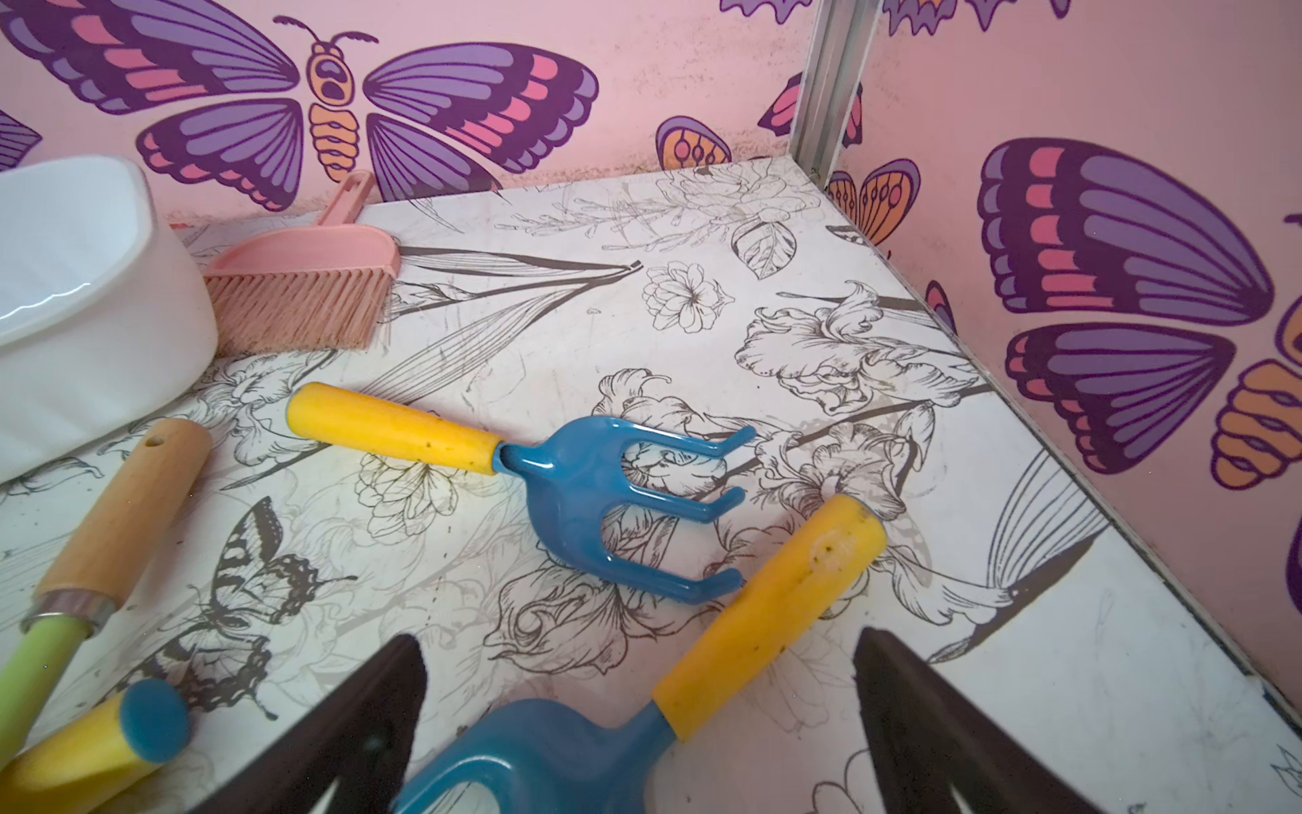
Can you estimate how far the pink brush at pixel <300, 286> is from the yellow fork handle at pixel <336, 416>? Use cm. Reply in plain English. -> About 13.3 centimeters apart.
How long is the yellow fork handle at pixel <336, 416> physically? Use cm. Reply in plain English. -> Best guess, 9.9 centimeters.
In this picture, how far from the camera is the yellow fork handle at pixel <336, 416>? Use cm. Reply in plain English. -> Looks like 20.8 centimeters.
